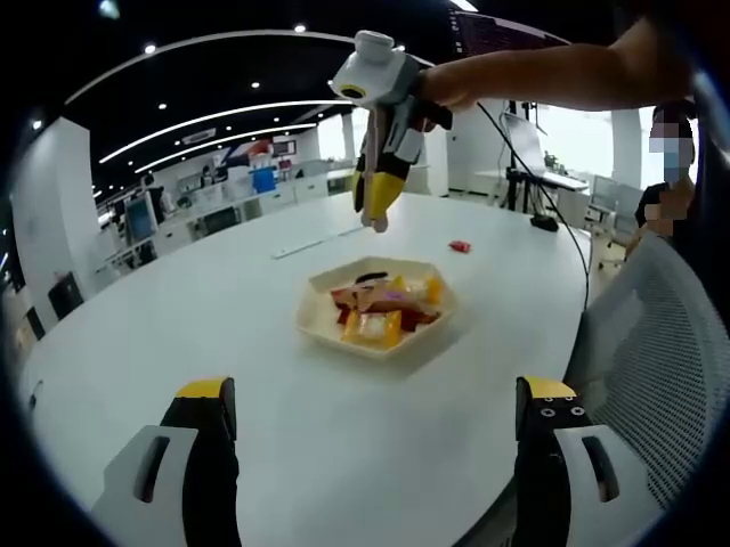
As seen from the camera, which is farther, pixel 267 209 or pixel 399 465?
pixel 267 209

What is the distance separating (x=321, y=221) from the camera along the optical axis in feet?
2.617

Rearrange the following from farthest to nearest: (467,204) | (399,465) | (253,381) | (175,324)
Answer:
(467,204), (175,324), (253,381), (399,465)

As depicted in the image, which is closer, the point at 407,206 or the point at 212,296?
the point at 212,296

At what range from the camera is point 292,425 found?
182 mm

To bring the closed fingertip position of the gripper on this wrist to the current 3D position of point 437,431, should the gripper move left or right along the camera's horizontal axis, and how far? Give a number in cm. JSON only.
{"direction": "right", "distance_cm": 5.6}

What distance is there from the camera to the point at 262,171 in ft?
7.207

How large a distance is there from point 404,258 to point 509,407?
13.55 inches

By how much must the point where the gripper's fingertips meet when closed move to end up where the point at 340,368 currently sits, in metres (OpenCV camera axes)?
(-0.033, 0.047, 0.119)

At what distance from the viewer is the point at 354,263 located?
1.307 ft

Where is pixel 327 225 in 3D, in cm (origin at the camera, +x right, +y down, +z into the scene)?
(-14.5, -16.6, 74.5)

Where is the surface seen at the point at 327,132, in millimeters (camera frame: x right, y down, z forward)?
(-1191, -3755, 5384)

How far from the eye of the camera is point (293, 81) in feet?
10.947

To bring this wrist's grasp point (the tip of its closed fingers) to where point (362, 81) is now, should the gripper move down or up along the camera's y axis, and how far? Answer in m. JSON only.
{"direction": "up", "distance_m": 0.242}

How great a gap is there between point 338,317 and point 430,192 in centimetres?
421.0

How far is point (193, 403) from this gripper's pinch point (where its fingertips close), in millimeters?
91

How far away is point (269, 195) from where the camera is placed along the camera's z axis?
7.323ft

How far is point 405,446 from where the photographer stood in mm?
160

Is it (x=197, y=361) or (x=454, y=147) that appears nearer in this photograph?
(x=197, y=361)

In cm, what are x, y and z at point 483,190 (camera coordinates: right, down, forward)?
(212.5, -168.1, 414.2)

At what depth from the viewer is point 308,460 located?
0.493 ft

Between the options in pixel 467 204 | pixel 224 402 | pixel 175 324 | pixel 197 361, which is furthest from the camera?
pixel 467 204

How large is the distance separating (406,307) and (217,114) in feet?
18.359

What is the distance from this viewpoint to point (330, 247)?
0.567m

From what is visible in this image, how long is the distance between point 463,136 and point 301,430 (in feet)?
16.852

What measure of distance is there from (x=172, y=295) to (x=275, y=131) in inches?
264.68

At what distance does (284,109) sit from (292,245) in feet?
20.477
